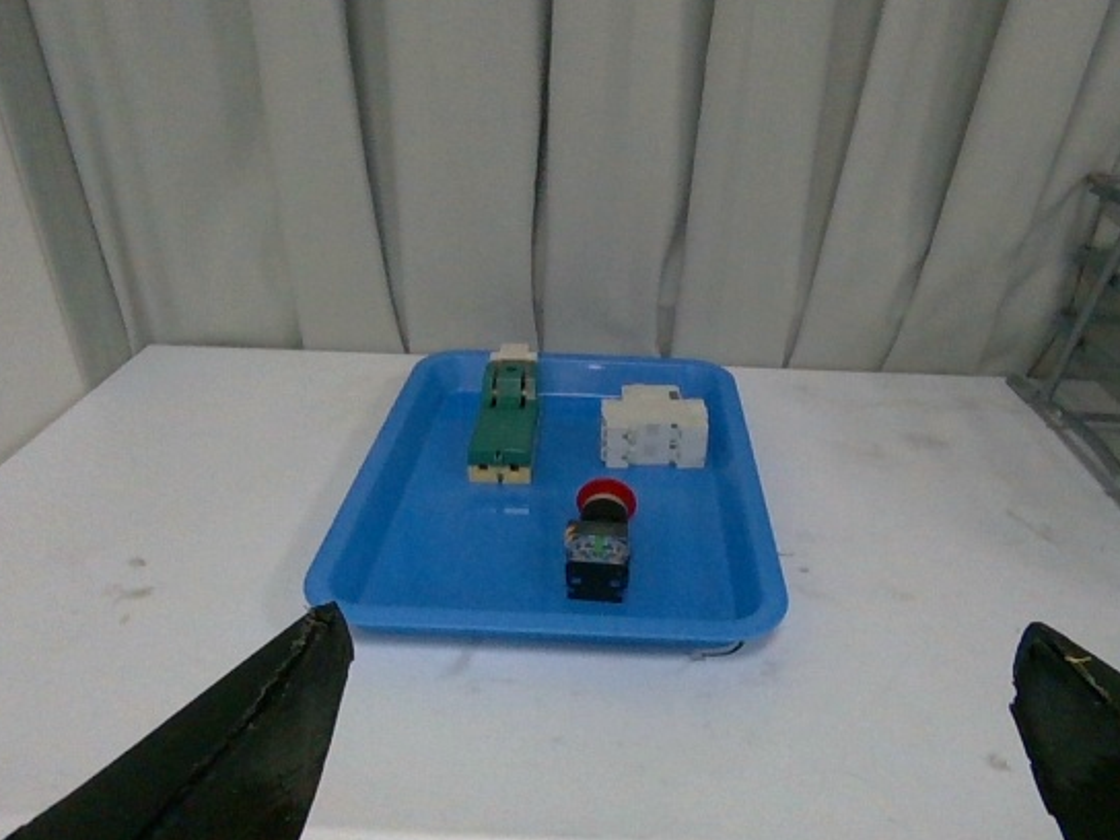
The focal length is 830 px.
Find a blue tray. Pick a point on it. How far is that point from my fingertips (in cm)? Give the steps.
Where the fingertips would meet: pixel (666, 615), depth ≈ 10.2 cm
Blue tray: pixel (451, 554), depth ≈ 51.7 cm
Ahead = object depth − fingertip depth = 51.7 − 10.2 = 41.5 cm
Right of the fingertips ≈ -9.8 cm
Down from the fingertips ≈ 4.9 cm
Total distance = √(ahead² + right² + down²) = √(41.5² + (-9.8)² + 4.9²) = 42.9 cm
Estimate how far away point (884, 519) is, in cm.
56.3
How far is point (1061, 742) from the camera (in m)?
0.090
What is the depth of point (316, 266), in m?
0.699
